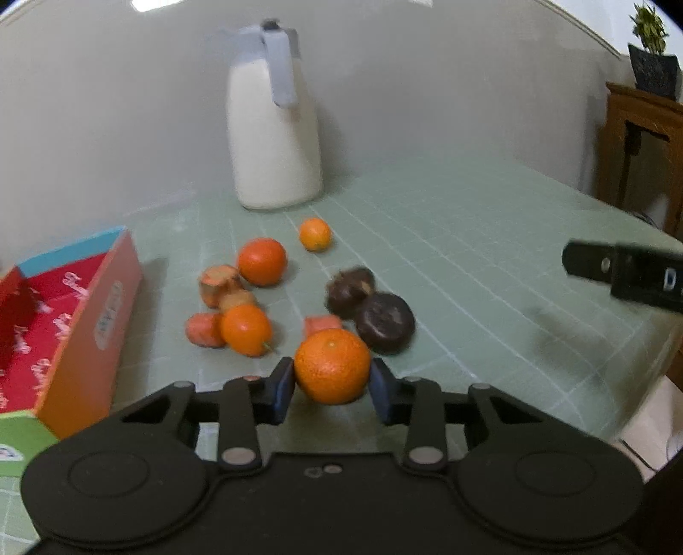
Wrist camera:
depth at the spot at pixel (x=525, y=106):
62.5 centimeters
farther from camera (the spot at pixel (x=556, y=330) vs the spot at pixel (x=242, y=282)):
the spot at pixel (x=242, y=282)
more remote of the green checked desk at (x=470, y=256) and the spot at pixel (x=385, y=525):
the green checked desk at (x=470, y=256)
